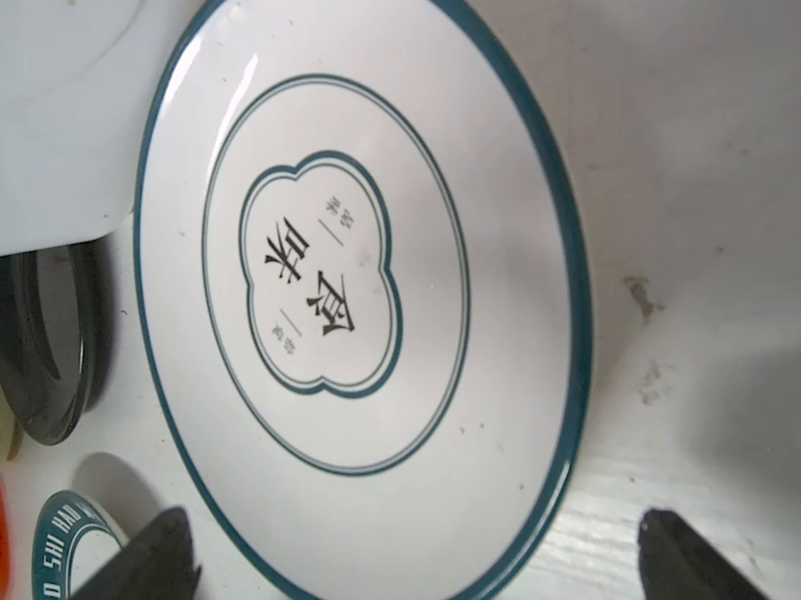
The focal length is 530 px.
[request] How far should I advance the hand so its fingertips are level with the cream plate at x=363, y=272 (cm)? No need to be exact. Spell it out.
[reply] eight centimetres
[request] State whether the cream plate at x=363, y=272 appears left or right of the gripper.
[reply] left
